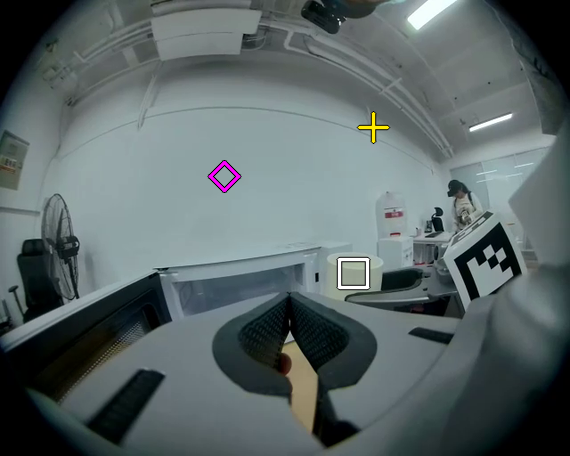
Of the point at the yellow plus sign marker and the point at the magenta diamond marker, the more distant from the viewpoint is the point at the yellow plus sign marker.
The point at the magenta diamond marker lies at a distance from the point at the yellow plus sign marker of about 203.2 cm.
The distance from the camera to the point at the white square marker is 14.4 cm.
